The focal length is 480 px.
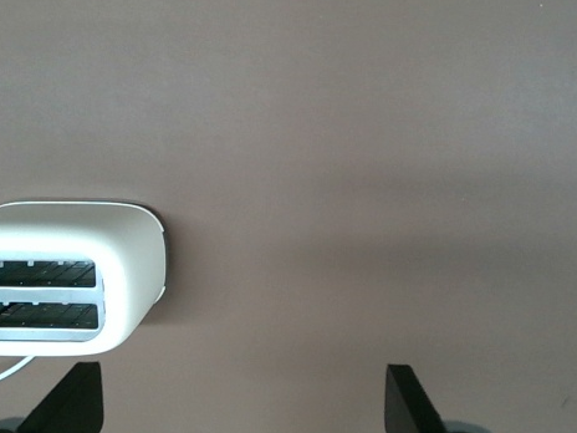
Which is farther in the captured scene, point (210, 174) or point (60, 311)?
point (210, 174)

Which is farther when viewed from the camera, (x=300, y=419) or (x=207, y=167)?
(x=300, y=419)

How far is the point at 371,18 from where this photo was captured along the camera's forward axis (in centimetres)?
57.0

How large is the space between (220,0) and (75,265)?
0.343m

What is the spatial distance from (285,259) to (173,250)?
142mm

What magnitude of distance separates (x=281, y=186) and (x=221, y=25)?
204 millimetres

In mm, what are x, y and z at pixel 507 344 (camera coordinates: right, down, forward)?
(289, 168, 643)

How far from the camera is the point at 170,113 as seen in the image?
0.580 m

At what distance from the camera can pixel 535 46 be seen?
0.582m

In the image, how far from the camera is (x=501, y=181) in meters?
0.607

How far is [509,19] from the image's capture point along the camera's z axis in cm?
57.5

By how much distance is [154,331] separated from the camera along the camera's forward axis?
2.050ft

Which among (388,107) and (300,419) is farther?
(300,419)

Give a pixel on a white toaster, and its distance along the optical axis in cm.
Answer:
(32, 273), 49.9 cm

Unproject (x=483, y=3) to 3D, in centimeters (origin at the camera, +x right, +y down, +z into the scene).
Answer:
(23.0, -25.3, 57.1)

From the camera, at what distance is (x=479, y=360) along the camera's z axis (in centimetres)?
64.5

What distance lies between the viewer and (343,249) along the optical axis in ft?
2.017

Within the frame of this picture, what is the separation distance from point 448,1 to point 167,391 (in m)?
0.604
